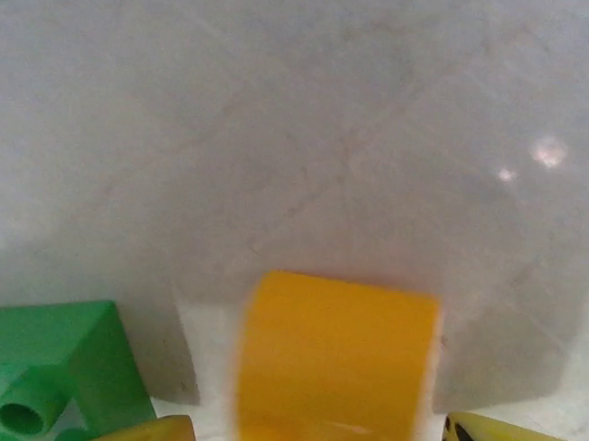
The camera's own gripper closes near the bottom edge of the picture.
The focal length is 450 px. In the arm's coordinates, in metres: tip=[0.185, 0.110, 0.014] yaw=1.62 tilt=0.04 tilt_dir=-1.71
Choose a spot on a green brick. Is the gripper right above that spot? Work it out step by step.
Green brick: at (32, 380)
Going straight down, the gripper lands at: (317, 435)
Offset right in the picture ≈ -0.046 m
Offset up in the picture ≈ 0.025 m
Picture right, in the arm's axes = (cos(yaw), sin(yaw)) = (cos(1.62), sin(1.62)) = (-0.049, 0.999)
Picture up, in the arm's axes = (-sin(yaw), cos(yaw)) = (-0.999, -0.049)
Move = offset right * picture right + offset up * picture up = -0.046 * (-0.049, 0.999) + 0.025 * (-0.999, -0.049) = (-0.023, -0.047) m
New position = tip + move = (0.185, 0.110) + (-0.023, -0.047) = (0.162, 0.063) m
Distance to move = sqrt((-0.023)^2 + (-0.047)^2) = 0.052 m
Lined up (within 0.02 m)? 0.052 >= 0.02, so no
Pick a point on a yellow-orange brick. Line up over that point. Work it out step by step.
Yellow-orange brick: at (333, 380)
Going straight down, the gripper lands at: (317, 435)
Offset right in the picture ≈ 0.002 m
Offset up in the picture ≈ 0.025 m
Picture right, in the arm's axes = (cos(yaw), sin(yaw)) = (cos(1.62), sin(1.62)) = (-0.049, 0.999)
Picture up, in the arm's axes = (-sin(yaw), cos(yaw)) = (-0.999, -0.049)
Move = offset right * picture right + offset up * picture up = 0.002 * (-0.049, 0.999) + 0.025 * (-0.999, -0.049) = (-0.025, 0.001) m
New position = tip + move = (0.185, 0.110) + (-0.025, 0.001) = (0.160, 0.111) m
Distance to move = sqrt((-0.025)^2 + 0.001^2) = 0.025 m
Already lined up (within 0.02 m)? 0.025 >= 0.02, so no
